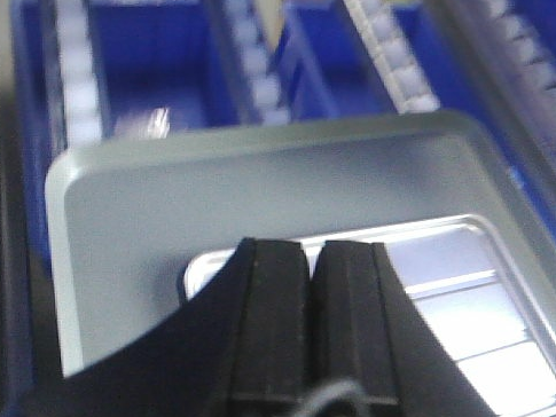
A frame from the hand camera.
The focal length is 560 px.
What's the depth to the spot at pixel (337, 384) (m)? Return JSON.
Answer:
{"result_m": 0.076}
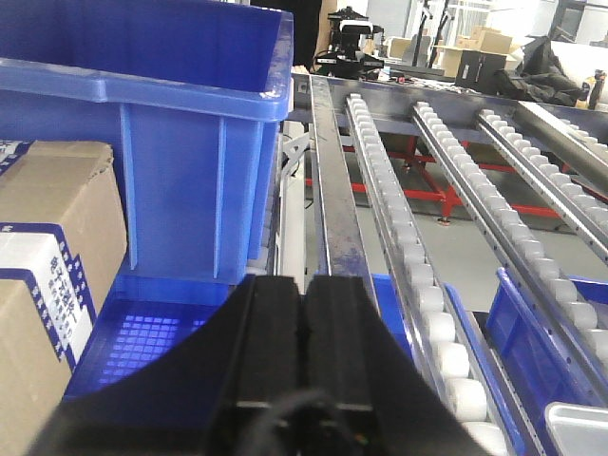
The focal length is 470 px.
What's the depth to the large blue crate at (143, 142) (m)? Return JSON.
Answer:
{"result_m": 0.317}
